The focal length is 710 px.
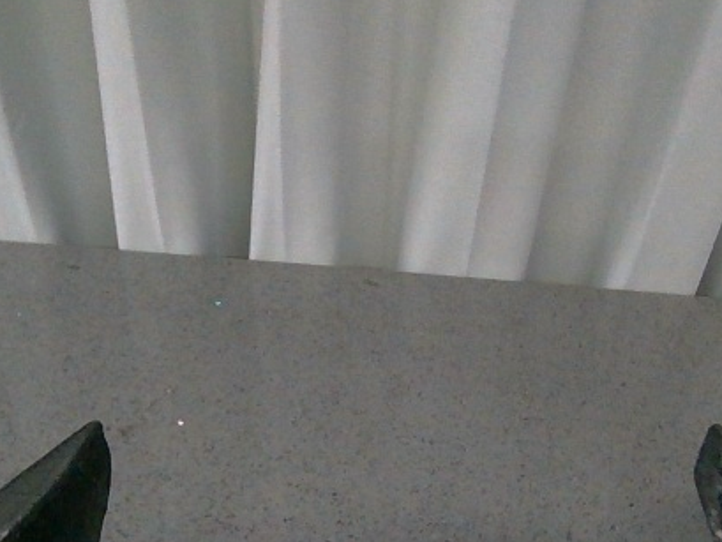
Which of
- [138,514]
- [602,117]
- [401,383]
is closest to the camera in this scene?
[138,514]

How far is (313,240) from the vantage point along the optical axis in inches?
26.97

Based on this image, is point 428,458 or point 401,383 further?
point 401,383

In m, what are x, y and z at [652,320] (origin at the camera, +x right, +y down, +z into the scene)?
(0.263, 0.045, 0.645)

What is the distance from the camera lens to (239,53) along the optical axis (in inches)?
24.63

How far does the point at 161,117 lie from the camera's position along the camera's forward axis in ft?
2.025

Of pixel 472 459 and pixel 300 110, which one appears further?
pixel 300 110

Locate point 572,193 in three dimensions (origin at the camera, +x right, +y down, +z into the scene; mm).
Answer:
(194, -71, 659)

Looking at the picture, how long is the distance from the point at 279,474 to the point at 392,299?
243 mm

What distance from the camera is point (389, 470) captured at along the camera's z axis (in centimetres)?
46.1

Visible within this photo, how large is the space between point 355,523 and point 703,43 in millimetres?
443

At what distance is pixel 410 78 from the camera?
61.6 centimetres

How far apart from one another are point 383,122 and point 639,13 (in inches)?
8.76

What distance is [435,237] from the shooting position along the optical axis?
26.48 inches

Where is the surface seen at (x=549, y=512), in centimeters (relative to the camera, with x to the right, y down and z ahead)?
(11.8, 15.1, 43.7)

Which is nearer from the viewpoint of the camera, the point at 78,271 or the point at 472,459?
the point at 472,459

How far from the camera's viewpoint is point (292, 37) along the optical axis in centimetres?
56.6

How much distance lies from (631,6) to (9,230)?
0.609 metres

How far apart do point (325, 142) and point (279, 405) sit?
0.787ft

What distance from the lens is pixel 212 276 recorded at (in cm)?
67.5

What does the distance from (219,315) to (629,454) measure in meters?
0.346

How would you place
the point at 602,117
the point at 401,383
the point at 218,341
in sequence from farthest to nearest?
the point at 602,117
the point at 218,341
the point at 401,383

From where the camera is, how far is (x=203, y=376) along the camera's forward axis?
538 mm
